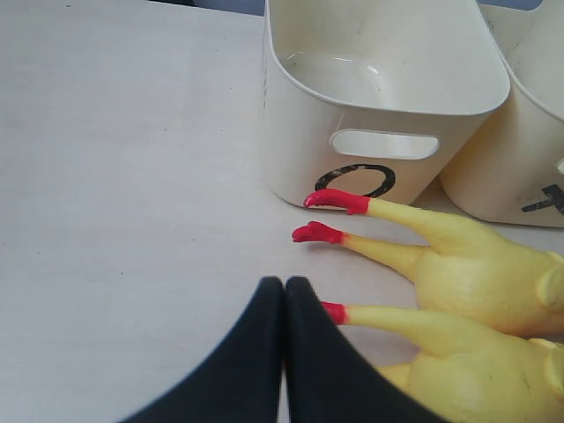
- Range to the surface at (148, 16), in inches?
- 20.8 in
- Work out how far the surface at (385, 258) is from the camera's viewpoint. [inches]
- 14.2 in
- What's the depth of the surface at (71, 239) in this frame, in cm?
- 34.7 cm
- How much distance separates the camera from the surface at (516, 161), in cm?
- 34.8 cm
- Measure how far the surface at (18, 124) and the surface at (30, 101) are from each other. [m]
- 0.031 m
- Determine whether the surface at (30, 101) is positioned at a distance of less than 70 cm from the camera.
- Yes
